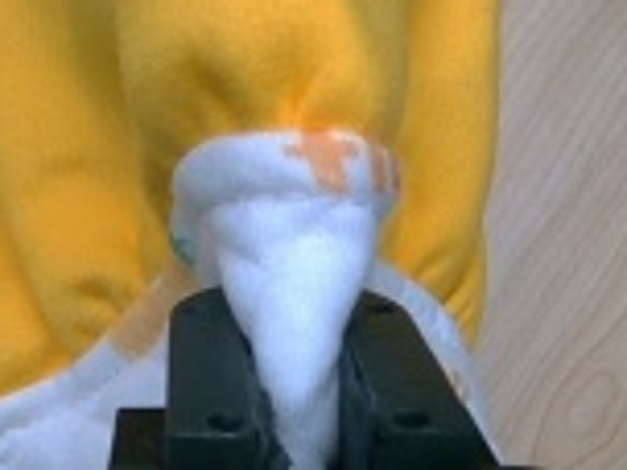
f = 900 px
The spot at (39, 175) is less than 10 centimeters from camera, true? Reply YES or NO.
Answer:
NO
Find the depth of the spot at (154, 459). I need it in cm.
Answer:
roughly 8.5 centimeters
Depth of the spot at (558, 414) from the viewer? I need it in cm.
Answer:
roughly 29.5 centimeters
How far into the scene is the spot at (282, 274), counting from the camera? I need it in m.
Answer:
roughly 0.091 meters
